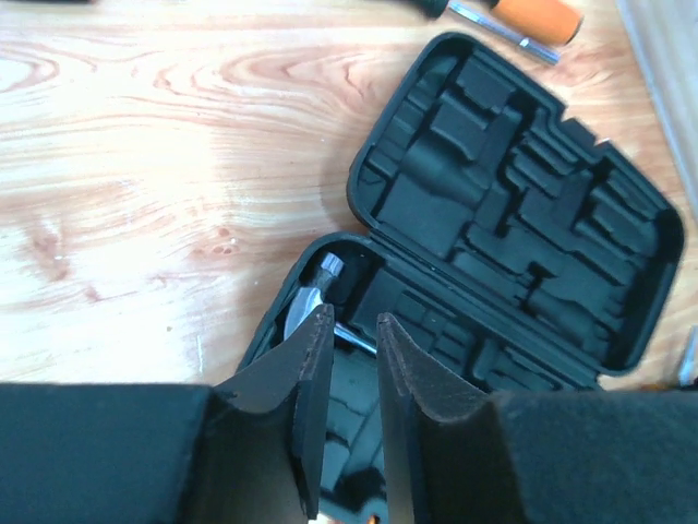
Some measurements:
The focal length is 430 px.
Answer left or right: which side of the hand is the hammer at pixel (309, 297) on in the photo?
Left.
in this photo, which way does the case at pixel (521, 250) have to slide to end up at the hammer at pixel (309, 297): right or left?
Left.
